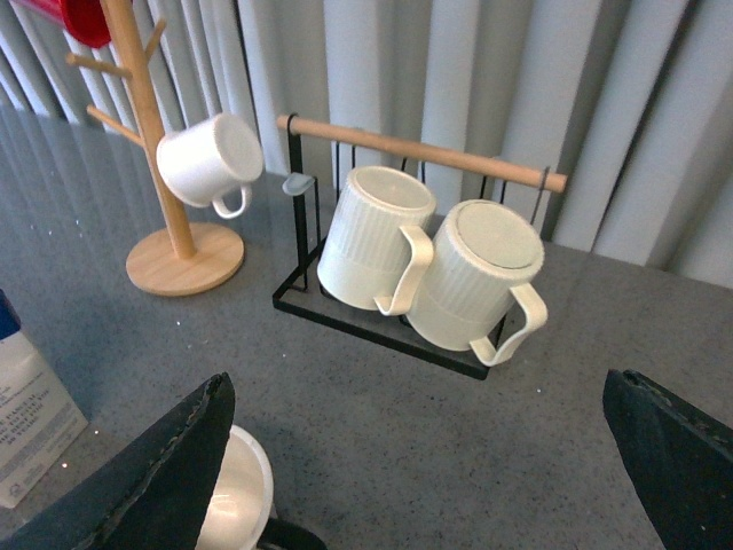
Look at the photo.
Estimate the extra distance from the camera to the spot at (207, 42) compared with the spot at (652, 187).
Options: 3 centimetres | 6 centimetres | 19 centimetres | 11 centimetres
11 centimetres
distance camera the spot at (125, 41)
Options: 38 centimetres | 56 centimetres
38 centimetres
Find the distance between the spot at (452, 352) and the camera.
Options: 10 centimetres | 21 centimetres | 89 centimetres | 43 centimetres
43 centimetres
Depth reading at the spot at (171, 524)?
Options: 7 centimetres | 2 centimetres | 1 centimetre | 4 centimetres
7 centimetres
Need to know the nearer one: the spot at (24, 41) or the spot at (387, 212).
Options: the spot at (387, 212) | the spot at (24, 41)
the spot at (387, 212)
